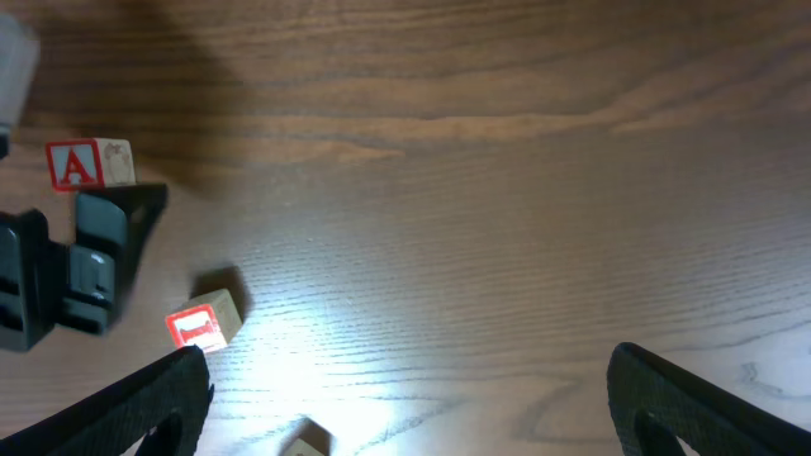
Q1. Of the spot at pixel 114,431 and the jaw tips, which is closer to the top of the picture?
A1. the jaw tips

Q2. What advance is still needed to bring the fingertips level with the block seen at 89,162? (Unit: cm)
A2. 14.9 cm

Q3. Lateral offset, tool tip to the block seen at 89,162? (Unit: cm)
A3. 17.6 cm left

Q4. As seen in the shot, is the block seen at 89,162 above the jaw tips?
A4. yes

